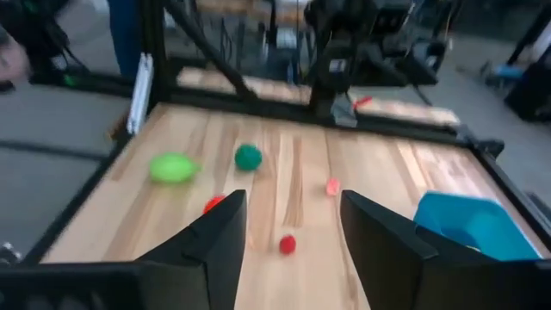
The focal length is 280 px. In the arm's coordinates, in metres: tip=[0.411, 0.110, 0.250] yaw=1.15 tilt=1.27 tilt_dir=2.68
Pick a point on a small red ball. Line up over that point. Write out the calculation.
Small red ball: pixel (288, 245)
Spot straight below the gripper: below the image
Error right in the image ≈ 0.038 m
Error up in the image ≈ 0.146 m
Image right, in the arm's axes = (cos(yaw), sin(yaw)) = (cos(1.15), sin(1.15)) = (0.408, 0.913)
Image up, in the arm's axes = (-sin(yaw), cos(yaw)) = (-0.913, 0.408)
Move = error right × image right + error up × image up = 0.038 × (0.408, 0.913) + 0.146 × (-0.913, 0.408) = (-0.118, 0.094) m
Target = tip + move = (0.411, 0.110) + (-0.118, 0.094) = (0.293, 0.204) m
Length of the move = √((-0.118)² + 0.094²) = 0.151 m
Already lined up (within 0.02 m)? 0.151 ≥ 0.02, so no
